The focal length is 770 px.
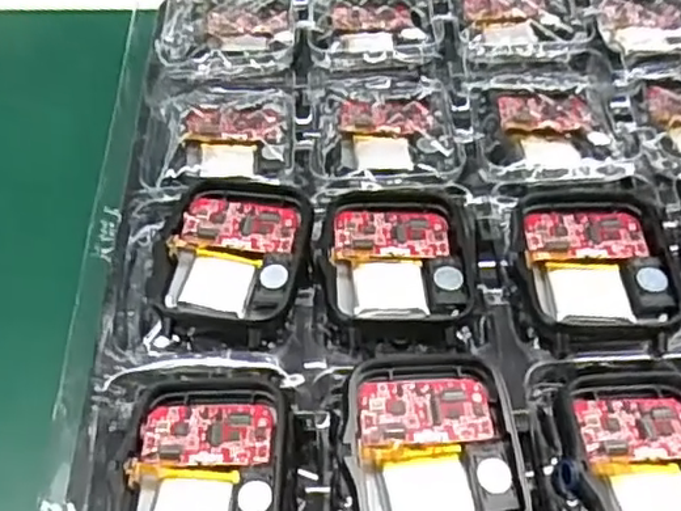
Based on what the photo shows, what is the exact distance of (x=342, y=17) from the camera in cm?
27.5

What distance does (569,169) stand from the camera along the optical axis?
0.228 metres

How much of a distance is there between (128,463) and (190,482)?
14 mm

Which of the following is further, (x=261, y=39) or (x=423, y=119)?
(x=261, y=39)

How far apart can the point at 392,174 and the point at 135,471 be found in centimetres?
11.2

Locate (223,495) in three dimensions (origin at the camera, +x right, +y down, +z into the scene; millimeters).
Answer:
(-26, 53, 167)

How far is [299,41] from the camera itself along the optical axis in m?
0.268

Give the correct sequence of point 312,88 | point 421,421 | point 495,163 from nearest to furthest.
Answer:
1. point 421,421
2. point 495,163
3. point 312,88

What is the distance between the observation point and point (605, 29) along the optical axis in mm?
267

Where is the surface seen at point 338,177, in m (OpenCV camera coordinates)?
(-0.001, -0.023, 0.226)

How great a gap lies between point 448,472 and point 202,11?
0.634ft

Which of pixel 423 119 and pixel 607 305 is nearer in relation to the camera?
pixel 607 305

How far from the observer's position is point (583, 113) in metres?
0.246

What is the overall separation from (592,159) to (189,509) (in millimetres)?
149

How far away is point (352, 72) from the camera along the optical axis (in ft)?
0.849

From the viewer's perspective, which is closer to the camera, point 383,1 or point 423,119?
point 423,119

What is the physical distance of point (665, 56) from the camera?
258 millimetres

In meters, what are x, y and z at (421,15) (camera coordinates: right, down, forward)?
(0.028, -0.085, 0.273)

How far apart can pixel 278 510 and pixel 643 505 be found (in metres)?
0.077

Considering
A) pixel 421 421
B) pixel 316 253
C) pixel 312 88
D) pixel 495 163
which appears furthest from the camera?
pixel 312 88

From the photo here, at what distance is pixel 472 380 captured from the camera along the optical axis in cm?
18.0

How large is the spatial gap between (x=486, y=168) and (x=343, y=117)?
49 millimetres

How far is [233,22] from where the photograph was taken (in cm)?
27.5
